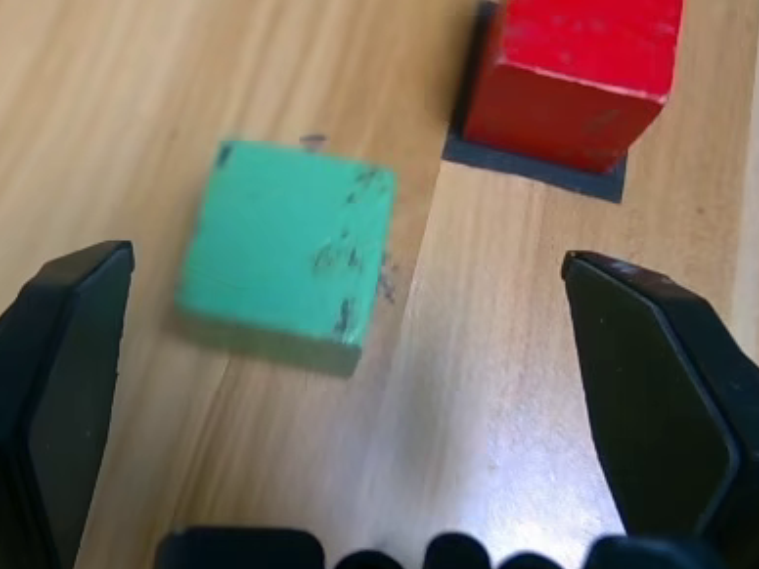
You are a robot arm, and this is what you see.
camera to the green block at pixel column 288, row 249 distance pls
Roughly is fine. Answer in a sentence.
Relative to the camera, the green block at pixel column 288, row 249 sits at a depth of 155 millimetres.

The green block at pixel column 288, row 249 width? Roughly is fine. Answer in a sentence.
Side to side, the width of the green block at pixel column 288, row 249 is about 37 millimetres.

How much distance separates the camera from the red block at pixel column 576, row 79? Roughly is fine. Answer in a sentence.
The red block at pixel column 576, row 79 sits 170 millimetres from the camera.

